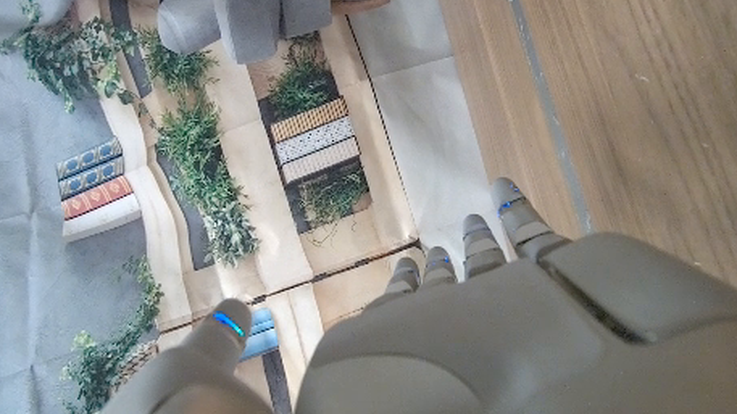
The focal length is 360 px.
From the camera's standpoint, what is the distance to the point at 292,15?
588 mm

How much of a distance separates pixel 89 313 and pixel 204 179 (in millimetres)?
266

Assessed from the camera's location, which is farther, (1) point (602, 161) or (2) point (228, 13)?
(2) point (228, 13)

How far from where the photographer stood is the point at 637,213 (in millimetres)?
192

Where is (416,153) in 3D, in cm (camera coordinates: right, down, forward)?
(7.5, -7.5, 54.6)

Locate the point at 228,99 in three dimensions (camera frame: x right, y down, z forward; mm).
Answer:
(-223, -159, 576)

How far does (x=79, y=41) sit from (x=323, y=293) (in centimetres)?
55.9

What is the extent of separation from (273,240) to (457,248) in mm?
288

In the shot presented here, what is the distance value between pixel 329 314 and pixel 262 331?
0.118 metres

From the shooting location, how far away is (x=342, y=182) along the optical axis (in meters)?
0.558

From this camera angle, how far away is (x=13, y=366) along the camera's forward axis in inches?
23.01

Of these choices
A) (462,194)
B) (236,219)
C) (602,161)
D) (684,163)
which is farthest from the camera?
(236,219)

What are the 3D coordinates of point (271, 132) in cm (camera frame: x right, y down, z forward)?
(-15.2, -10.8, 56.8)

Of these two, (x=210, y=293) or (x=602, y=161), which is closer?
(x=602, y=161)

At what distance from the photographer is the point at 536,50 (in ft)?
0.875

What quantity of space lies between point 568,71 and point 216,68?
528 millimetres

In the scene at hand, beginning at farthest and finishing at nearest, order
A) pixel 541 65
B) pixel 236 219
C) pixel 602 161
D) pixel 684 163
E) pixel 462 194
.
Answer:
pixel 236 219, pixel 462 194, pixel 541 65, pixel 602 161, pixel 684 163

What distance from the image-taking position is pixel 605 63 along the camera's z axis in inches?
7.44

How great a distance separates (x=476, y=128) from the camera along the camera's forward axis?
1.705 feet

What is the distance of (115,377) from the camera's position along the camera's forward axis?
1.861 ft

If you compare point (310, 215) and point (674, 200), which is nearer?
point (674, 200)

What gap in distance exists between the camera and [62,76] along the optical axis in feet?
2.041

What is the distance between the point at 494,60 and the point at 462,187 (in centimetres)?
20.4
